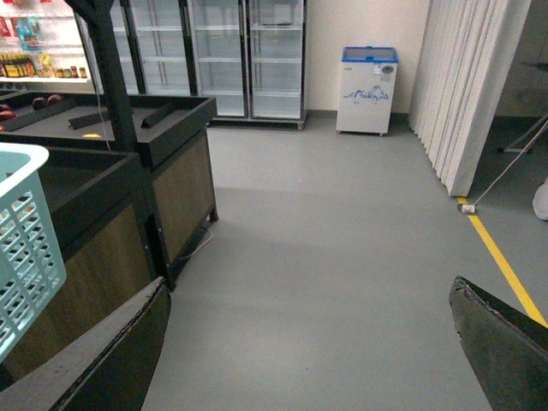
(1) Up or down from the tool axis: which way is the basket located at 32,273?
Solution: down
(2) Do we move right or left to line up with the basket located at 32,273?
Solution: left
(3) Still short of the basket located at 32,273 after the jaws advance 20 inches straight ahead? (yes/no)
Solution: no
